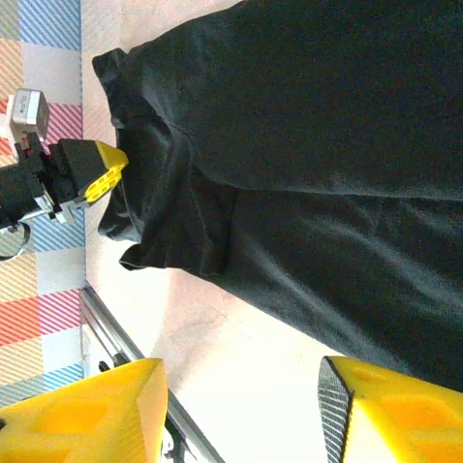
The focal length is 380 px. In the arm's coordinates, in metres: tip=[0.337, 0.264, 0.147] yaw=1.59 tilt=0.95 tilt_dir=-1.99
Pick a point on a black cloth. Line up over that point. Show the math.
Black cloth: at (341, 160)
Spot straight below the gripper: (461, 291)
Error right in the picture ≈ -0.064 m
Error up in the picture ≈ 0.063 m
Picture right, in the arm's axes = (cos(yaw), sin(yaw)) = (cos(1.59), sin(1.59)) = (-0.019, 1.000)
Picture up, in the arm's axes = (-sin(yaw), cos(yaw)) = (-1.000, -0.019)
Move = error right × picture right + error up × picture up = -0.064 × (-0.019, 1.000) + 0.063 × (-1.000, -0.019) = (-0.062, -0.065) m
Target = tip + move = (0.337, 0.264) + (-0.062, -0.065) = (0.275, 0.199) m
Length of the move = √((-0.062)² + (-0.065)²) = 0.090 m
Lined up before the move (within 0.02 m)? 0.090 ≥ 0.02, so no
